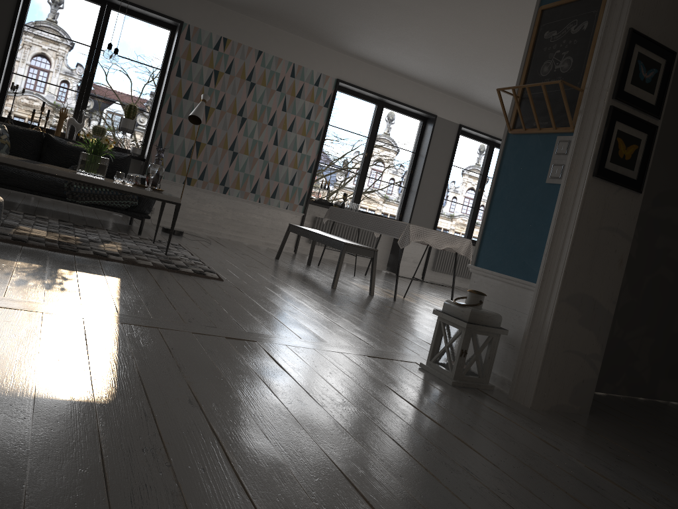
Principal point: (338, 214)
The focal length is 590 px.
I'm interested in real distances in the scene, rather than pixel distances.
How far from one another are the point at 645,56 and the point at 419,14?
3700 millimetres

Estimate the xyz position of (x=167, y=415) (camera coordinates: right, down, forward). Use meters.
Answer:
(-0.50, 0.59, 1.70)

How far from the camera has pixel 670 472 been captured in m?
2.39

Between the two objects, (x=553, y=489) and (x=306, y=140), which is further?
(x=306, y=140)

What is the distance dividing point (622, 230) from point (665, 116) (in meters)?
1.16

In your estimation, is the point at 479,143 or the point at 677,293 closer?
the point at 677,293

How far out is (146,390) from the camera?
6.11 feet

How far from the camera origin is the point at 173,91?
24.9 ft

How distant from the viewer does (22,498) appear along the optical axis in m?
1.14

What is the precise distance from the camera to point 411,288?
7639 mm

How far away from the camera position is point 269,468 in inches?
60.2

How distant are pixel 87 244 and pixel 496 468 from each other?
3.46 metres

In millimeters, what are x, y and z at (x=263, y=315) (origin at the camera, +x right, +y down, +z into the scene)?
(-451, 603, 3486)

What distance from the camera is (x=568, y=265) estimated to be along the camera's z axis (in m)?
2.87

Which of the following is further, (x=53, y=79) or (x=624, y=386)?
(x=53, y=79)

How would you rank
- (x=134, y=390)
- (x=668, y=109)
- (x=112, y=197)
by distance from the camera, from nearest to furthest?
1. (x=134, y=390)
2. (x=668, y=109)
3. (x=112, y=197)

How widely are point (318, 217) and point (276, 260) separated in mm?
2148

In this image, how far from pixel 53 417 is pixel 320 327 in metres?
2.14

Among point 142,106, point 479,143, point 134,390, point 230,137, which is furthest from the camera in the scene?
point 479,143

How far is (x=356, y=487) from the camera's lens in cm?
154

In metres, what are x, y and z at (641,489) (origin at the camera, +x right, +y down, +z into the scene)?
(1.08, 0.98, 2.09)

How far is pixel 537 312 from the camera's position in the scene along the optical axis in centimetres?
294

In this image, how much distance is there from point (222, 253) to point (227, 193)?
1.97 metres
